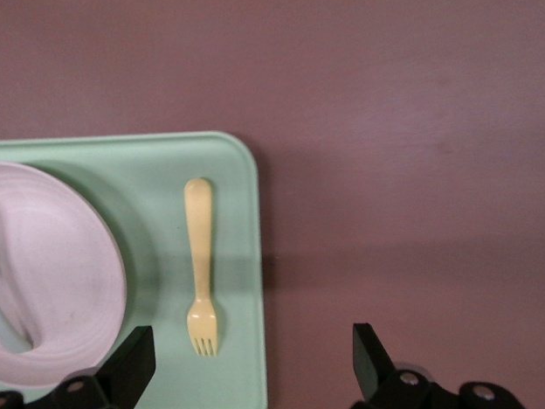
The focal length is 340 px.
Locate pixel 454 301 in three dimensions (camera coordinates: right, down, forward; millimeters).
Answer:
(145, 78, 265)

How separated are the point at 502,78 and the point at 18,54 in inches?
14.50

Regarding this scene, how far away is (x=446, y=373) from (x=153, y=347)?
0.808ft

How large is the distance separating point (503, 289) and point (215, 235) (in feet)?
0.758

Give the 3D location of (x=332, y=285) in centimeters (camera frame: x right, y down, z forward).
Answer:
(4.9, 6.6, 27.3)

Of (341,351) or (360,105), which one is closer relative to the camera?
(360,105)

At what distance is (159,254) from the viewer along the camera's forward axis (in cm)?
28.3

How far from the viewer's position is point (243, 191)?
266mm

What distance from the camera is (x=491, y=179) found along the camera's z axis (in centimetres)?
24.7

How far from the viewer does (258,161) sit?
0.264 m

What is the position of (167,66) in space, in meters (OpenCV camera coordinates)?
(-0.081, -0.106, 0.260)

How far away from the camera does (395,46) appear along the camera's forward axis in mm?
240

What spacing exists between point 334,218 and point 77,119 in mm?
222

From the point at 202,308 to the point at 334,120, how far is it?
0.608 ft

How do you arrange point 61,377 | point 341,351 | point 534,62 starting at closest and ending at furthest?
point 534,62 → point 341,351 → point 61,377

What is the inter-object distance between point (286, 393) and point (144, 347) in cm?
19.9

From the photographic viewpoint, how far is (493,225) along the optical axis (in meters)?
0.252

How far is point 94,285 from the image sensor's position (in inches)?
11.47

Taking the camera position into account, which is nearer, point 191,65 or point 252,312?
point 191,65

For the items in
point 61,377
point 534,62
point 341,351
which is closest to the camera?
point 534,62

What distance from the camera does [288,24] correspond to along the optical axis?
0.245 meters

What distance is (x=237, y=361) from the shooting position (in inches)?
11.41

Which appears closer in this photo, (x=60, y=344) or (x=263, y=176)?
(x=263, y=176)
